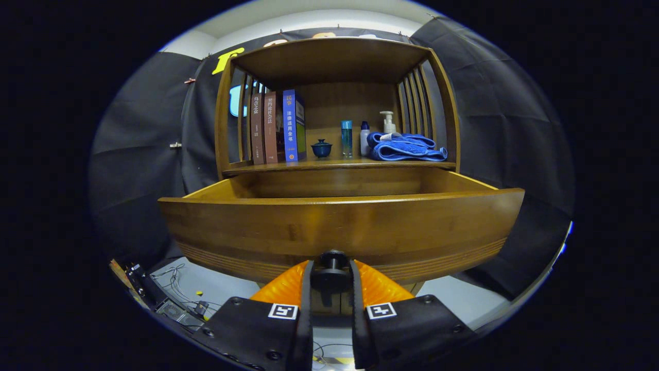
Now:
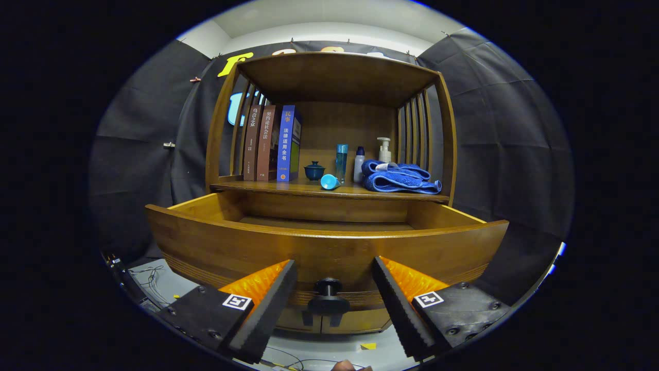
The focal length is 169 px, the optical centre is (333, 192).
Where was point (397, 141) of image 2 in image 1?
[400, 115]
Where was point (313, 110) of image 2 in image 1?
[313, 92]
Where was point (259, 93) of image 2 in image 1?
[258, 82]
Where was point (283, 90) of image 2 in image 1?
[281, 77]
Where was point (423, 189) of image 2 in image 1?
[430, 157]
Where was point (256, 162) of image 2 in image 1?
[263, 146]
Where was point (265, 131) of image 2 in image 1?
[269, 116]
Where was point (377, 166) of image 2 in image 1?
[381, 136]
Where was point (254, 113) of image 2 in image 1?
[256, 101]
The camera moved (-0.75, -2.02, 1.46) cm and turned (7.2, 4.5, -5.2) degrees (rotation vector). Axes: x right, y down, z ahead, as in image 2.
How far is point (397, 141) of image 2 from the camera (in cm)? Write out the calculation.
In image 1: (400, 115)
Lens distortion: too large to triangulate
Estimated depth ≈ 60.8 cm
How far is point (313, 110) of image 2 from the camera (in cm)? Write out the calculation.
In image 1: (313, 92)
Lens distortion: too large to triangulate
Estimated depth ≈ 59.6 cm
